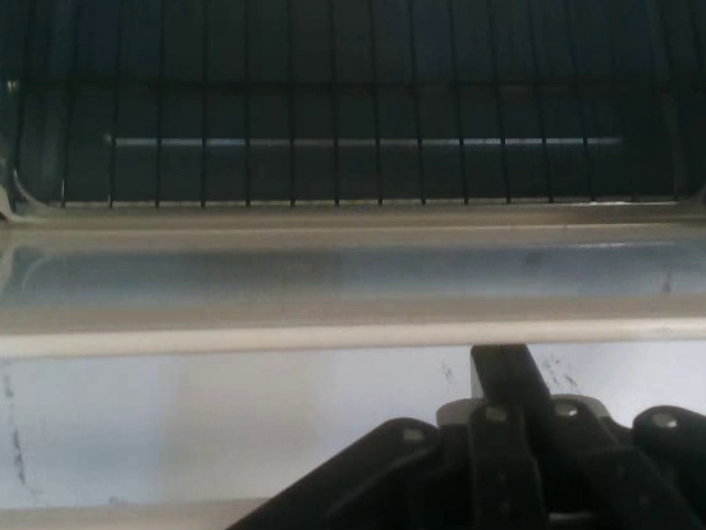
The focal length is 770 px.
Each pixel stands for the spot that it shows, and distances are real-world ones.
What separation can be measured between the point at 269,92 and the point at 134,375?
181mm

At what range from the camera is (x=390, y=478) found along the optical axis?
12.1 cm

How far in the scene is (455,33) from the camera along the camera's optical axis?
1.581 ft

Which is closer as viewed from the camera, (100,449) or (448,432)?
(448,432)

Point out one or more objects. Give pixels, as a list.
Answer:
- wire rack [363,122]

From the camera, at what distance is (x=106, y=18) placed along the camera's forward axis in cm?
46.8

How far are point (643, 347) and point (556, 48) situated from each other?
0.623ft

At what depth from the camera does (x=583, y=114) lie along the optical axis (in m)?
0.467

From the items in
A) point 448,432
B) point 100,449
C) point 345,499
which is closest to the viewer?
point 345,499

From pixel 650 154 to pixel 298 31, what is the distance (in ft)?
0.733

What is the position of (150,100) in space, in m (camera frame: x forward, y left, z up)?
(0.454, 0.118, 0.096)

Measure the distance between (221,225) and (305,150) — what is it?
73mm

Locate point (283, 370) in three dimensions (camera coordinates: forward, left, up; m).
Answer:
(0.431, 0.039, -0.059)

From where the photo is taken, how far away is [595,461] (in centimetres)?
11.6

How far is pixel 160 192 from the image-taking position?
43.5 cm

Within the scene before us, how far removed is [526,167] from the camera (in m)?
0.456

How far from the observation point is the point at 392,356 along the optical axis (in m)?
0.437
